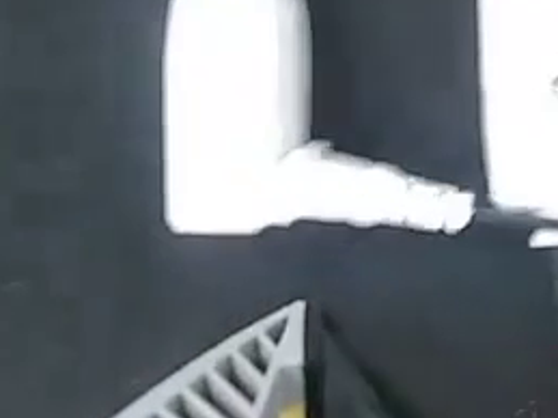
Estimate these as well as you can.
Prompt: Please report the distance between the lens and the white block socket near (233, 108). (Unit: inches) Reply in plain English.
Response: Seen from the camera, the white block socket near (233, 108) lies at a depth of 7.9 inches.

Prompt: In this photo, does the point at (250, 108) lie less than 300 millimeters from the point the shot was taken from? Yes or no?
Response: Yes

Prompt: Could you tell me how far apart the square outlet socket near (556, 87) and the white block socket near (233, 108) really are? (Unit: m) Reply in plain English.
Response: The segment joining the square outlet socket near (556, 87) and the white block socket near (233, 108) has a length of 0.066 meters.

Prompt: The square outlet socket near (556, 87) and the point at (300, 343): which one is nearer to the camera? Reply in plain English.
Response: The square outlet socket near (556, 87) and the point at (300, 343) differ in depth, and the closer of them is the point at (300, 343).

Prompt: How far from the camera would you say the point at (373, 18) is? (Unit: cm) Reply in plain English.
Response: The distance between the lens and the point at (373, 18) is 22.1 centimeters.

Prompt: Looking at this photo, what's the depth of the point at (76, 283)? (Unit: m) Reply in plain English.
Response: Seen from the camera, the point at (76, 283) lies at a depth of 0.228 meters.

